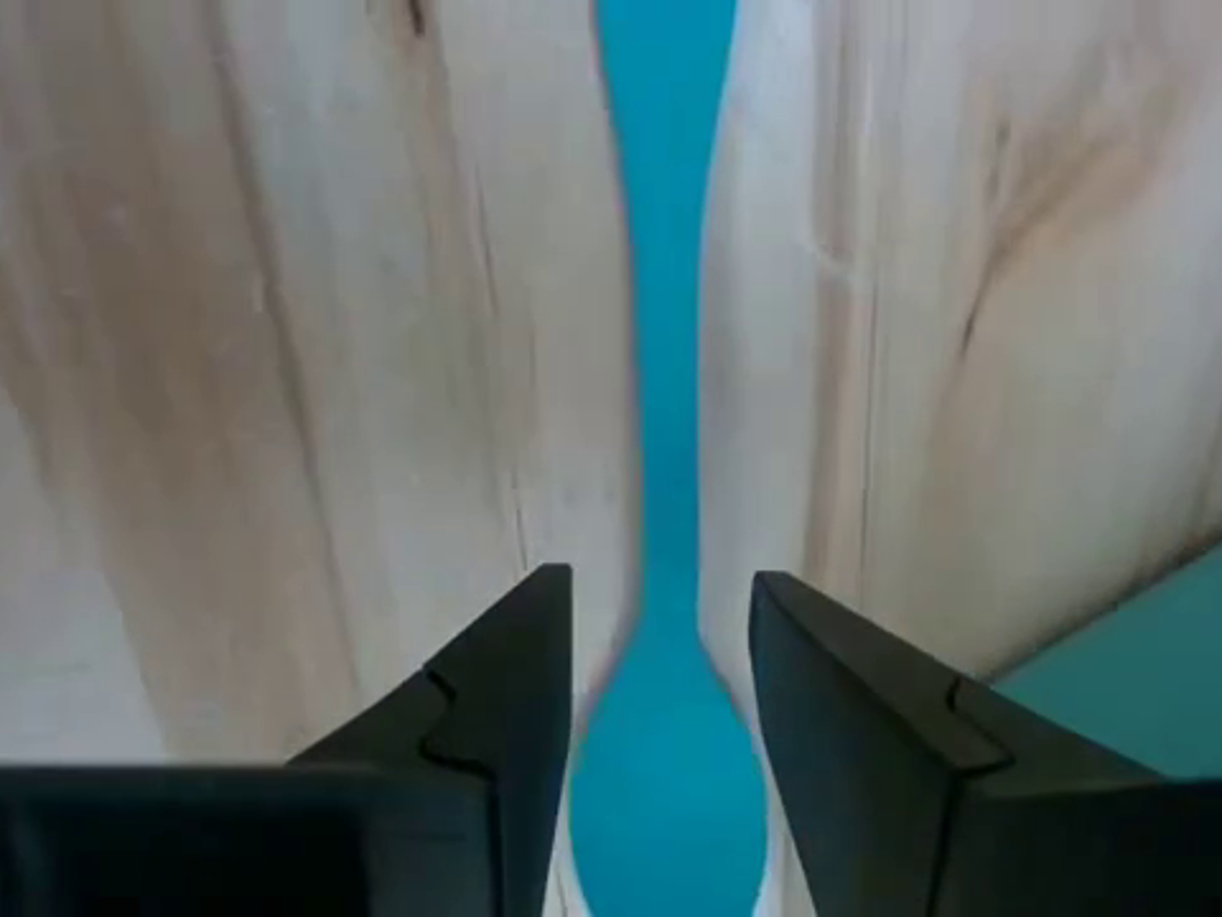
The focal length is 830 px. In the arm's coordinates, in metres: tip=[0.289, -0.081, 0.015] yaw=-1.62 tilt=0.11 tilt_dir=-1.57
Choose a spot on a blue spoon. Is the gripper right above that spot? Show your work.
Blue spoon: at (670, 839)
Going straight down, the gripper lands at: (636, 520)
Offset right in the image ≈ 0.008 m
Offset up in the image ≈ -0.069 m
Image right, in the arm's axes = (cos(yaw), sin(yaw)) = (cos(-1.62), sin(-1.62)) = (-0.049, -0.999)
Image up, in the arm's axes = (-sin(yaw), cos(yaw)) = (0.999, -0.049)
Move = offset right * image right + offset up * image up = 0.008 * (-0.049, -0.999) + (-0.069) * (0.999, -0.049) = (-0.069, -0.005) m
New position = tip + move = (0.289, -0.081) + (-0.069, -0.005) = (0.220, -0.086) m
Length of the move = sqrt((-0.069)^2 + (-0.005)^2) = 0.069 m
Lined up (within 0.02 m)? 0.069 >= 0.02, so no
